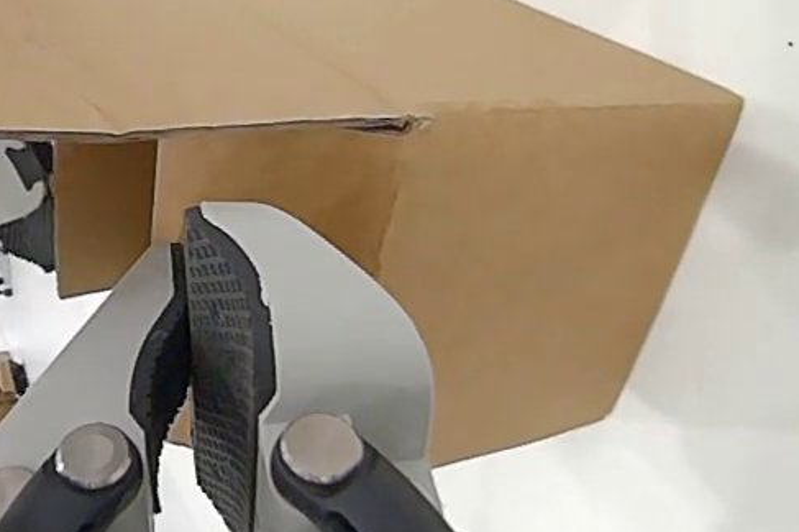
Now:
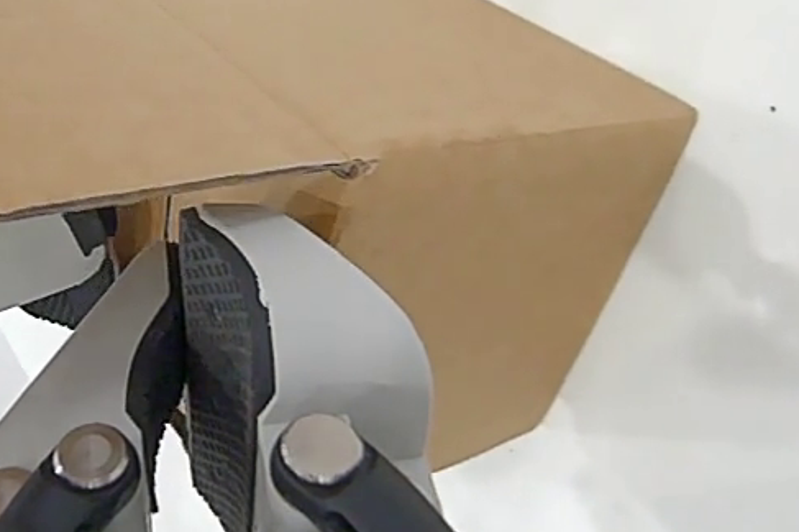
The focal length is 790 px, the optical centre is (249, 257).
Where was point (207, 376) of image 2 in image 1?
on the gripper
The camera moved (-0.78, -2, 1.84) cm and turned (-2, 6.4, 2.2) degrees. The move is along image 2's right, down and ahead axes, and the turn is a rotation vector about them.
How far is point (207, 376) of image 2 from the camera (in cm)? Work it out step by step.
Same point in image 1: it moves with the camera, so can't triangulate
Depth ≈ 11.2 cm
